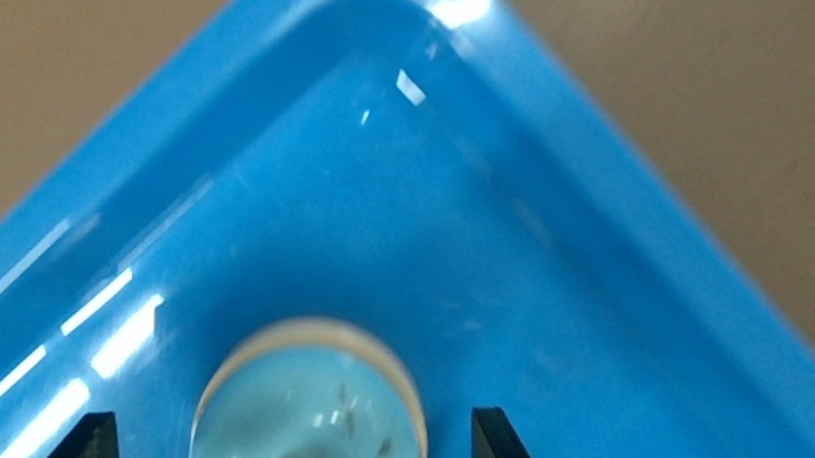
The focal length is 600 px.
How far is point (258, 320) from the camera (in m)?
0.174
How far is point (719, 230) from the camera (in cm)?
16.9
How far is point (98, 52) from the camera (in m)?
0.173
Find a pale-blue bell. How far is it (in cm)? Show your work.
Pixel: (308, 449)
Edge pixels: (190, 445), (427, 445)
Span in the image = 427 - 190 = 237 px
True span ~ 6.0 cm
Depth = focal length * true span / span in the image = 600 * 6.0 / 237 = 15.2 cm
